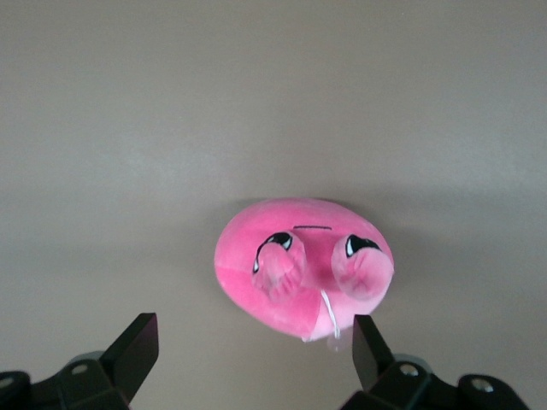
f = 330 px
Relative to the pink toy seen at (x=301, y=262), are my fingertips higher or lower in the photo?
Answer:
Lower.
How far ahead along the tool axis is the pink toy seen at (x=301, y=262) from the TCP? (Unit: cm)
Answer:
9.3
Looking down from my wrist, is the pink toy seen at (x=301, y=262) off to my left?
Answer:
No.
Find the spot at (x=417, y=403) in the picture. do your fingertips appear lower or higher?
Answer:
Higher.
